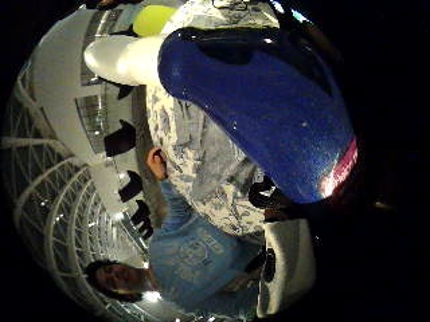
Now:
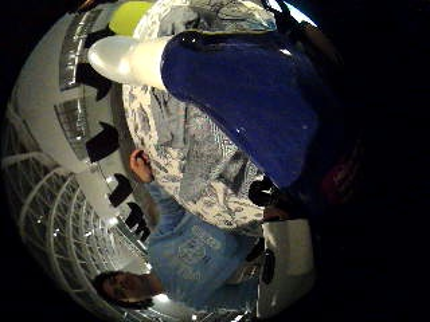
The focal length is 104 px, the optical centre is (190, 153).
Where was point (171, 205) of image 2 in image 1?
[180, 205]
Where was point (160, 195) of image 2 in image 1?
[171, 193]
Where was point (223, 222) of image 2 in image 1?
[229, 226]
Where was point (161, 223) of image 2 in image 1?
[168, 221]
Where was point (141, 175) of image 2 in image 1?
[156, 172]
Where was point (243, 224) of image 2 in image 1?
[249, 229]
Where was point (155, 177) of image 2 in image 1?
[169, 176]
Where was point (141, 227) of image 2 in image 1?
[146, 226]
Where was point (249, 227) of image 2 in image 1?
[253, 233]
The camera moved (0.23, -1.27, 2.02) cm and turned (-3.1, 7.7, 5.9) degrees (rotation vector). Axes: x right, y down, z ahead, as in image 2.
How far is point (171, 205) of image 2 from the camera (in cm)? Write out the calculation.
In image 1: (180, 205)
Lens distortion: too large to triangulate
Depth by eye ~ 45.8 cm
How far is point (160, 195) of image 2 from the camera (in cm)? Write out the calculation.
In image 1: (171, 193)
Lens distortion: small
Corrected for the turn = (171, 193) rotated by (3.1, -7.7, -5.9) degrees = (161, 190)
Disparity in y = 190 - 195 = -5 px, too small to triangulate
Depth by eye ~ 44.1 cm
